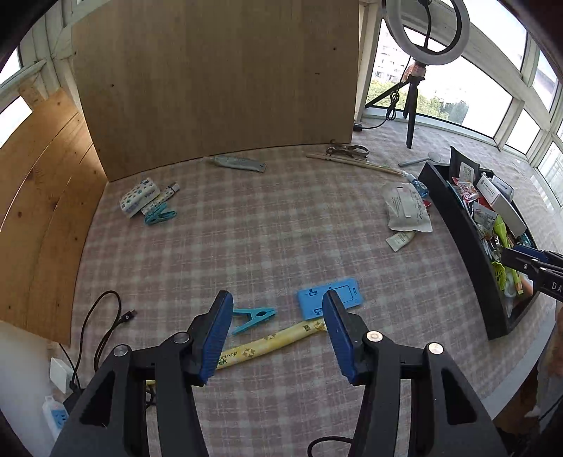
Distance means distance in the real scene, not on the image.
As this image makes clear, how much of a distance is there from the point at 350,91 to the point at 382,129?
0.192 m

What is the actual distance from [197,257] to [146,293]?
0.293 ft

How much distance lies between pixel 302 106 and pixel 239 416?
0.473 metres

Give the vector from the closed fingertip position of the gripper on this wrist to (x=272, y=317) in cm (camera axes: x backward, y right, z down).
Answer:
(-10.3, -0.6, 5.5)

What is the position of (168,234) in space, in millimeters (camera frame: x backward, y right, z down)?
(-292, -163, -5)

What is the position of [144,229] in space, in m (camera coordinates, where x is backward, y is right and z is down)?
(-0.297, -0.212, -0.014)

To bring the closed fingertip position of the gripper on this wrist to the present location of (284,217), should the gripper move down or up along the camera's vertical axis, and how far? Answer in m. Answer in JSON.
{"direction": "up", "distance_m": 0.065}

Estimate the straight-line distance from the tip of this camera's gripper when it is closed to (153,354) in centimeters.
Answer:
8.2

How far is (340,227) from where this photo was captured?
0.298 meters

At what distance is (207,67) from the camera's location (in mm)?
258

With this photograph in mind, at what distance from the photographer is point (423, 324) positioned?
0.220 metres

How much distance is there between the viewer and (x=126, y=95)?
24.8 cm

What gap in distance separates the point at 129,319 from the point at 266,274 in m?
0.197

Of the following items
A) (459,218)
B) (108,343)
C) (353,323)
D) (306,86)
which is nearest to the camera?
(353,323)

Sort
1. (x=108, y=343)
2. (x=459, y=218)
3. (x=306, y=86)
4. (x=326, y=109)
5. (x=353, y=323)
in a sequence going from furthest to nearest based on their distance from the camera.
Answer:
(x=326, y=109), (x=306, y=86), (x=459, y=218), (x=108, y=343), (x=353, y=323)

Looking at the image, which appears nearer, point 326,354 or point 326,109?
point 326,354

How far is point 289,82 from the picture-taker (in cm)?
30.3

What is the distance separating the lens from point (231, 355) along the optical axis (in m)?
0.200

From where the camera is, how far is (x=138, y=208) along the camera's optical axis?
0.973 ft

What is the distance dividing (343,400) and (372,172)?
1.209 ft

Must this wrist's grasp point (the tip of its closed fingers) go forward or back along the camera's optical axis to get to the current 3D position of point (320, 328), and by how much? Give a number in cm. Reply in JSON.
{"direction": "forward", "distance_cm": 8.8}

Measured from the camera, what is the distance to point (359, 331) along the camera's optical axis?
7.8 cm

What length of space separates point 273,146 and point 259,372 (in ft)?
1.241

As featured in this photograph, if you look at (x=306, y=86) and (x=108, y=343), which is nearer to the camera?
(x=108, y=343)

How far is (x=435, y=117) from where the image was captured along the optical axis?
20.08 inches

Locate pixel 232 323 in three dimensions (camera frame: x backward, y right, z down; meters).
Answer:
(-0.230, -0.052, 0.097)

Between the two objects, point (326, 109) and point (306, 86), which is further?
point (326, 109)
